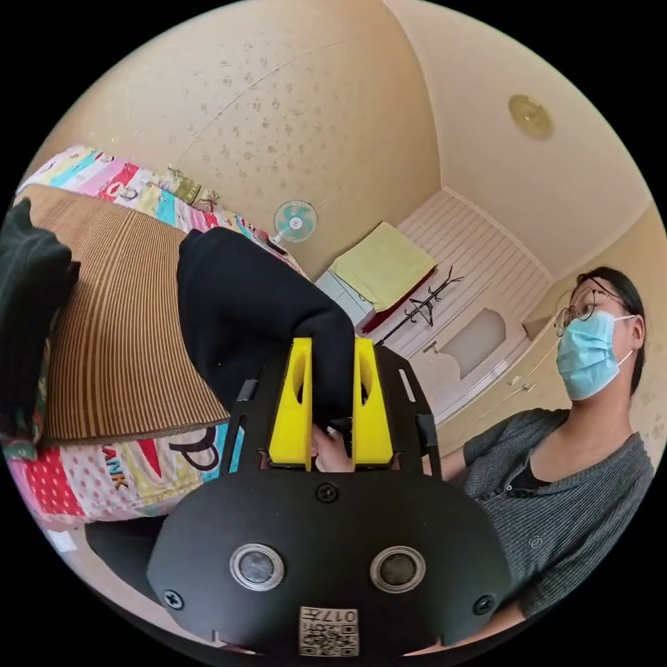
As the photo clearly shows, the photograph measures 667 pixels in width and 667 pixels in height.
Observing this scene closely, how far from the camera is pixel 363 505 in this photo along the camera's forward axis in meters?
0.04

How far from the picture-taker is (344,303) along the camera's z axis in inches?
106.79

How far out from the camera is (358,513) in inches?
1.61

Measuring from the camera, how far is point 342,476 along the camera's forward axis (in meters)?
0.05

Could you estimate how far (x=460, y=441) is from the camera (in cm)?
120.9

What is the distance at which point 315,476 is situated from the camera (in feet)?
0.16

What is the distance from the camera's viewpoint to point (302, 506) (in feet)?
0.14

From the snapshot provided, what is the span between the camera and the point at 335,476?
0.164ft

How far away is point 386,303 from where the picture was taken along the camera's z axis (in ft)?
8.58
